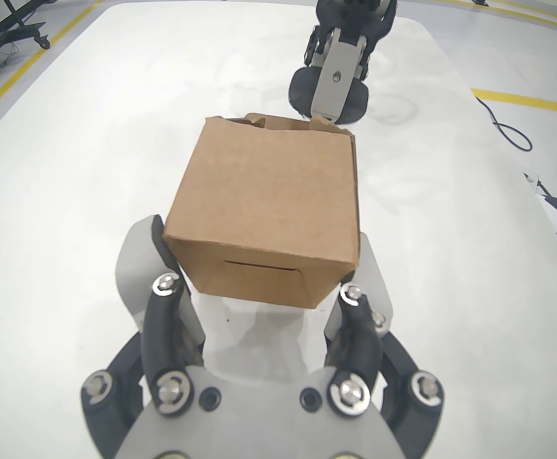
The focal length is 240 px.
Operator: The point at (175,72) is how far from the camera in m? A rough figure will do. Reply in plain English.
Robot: Roughly 0.29 m from the viewpoint.
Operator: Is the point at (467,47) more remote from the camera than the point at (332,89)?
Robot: Yep
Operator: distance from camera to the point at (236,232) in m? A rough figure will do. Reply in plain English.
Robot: Its depth is about 0.09 m.
